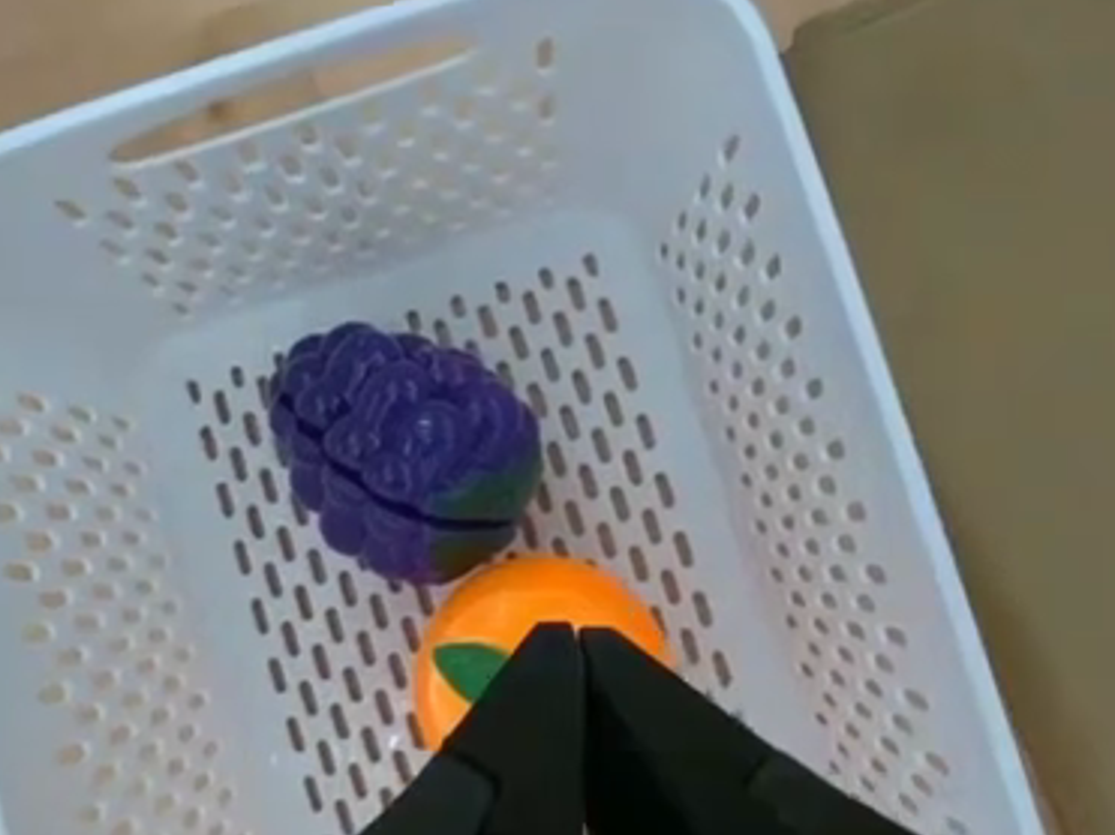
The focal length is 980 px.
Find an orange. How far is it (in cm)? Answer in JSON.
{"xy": [533, 590], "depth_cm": 18.5}
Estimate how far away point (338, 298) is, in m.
0.23
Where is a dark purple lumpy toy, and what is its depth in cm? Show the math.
Position in the image: (407, 428)
Edges: (272, 412), (529, 498)
Size in the image = √((529 − 272)² + (498 − 412)²) = 271 px
Real size ≈ 5.5 cm
Distance from the camera = focal length × real size ÷ size in the image = 980 × 5.5 ÷ 271 = 19.9 cm
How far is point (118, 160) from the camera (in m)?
0.17
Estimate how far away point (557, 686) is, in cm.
8.8
